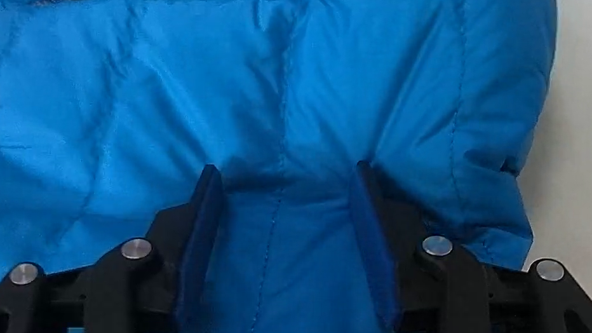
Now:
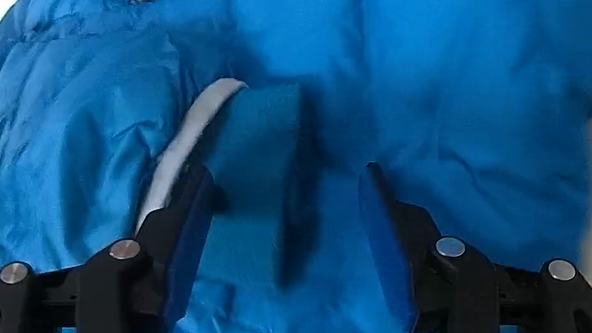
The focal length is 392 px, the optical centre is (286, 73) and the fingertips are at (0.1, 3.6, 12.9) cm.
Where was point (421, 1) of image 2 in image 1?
[352, 46]
